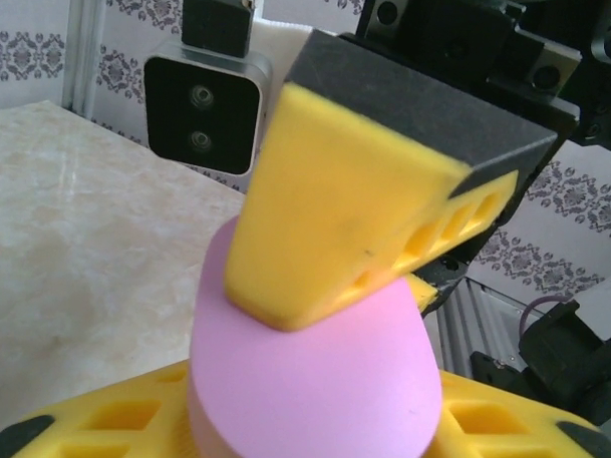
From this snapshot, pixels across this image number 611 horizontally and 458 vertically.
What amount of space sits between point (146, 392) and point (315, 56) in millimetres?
69

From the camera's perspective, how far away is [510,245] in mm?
665

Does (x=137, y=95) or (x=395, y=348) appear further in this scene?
(x=137, y=95)

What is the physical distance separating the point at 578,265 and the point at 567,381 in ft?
1.28

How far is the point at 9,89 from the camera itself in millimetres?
588

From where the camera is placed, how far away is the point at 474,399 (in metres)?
0.07

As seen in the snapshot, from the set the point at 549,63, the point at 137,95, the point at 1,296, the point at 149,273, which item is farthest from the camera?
the point at 137,95

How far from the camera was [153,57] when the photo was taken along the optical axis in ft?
0.42

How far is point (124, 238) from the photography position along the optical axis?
444 mm

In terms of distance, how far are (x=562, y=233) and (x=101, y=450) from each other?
0.74m

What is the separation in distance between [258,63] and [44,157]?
0.50 meters

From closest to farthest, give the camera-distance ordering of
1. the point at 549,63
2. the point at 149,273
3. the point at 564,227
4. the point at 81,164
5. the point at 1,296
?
the point at 549,63, the point at 1,296, the point at 149,273, the point at 81,164, the point at 564,227

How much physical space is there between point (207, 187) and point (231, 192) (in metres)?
0.04

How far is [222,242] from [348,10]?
599 mm

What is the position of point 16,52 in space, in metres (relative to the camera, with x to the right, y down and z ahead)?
(-0.426, -0.260, 0.574)

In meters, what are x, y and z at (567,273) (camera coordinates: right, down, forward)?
(0.442, 0.075, 0.664)

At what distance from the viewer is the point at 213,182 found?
0.64 metres

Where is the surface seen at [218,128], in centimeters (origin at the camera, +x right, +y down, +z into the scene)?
(-3.2, -3.7, 14.4)

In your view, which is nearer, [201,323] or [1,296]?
[201,323]

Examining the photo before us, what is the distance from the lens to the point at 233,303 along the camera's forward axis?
0.212 feet

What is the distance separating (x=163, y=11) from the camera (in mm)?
632

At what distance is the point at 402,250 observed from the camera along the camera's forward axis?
0.07 metres
